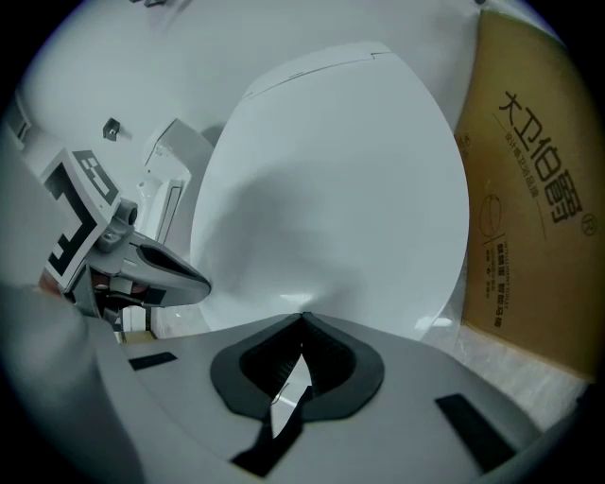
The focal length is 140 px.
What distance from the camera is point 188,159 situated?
0.506 m

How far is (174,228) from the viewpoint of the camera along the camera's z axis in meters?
0.519

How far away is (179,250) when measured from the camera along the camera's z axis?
57.2 centimetres

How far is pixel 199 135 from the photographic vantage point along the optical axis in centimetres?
51.9

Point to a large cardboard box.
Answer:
[535, 188]

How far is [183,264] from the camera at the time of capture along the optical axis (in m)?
0.142

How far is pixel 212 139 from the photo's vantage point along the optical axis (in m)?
0.711

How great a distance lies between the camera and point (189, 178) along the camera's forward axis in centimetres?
53.9
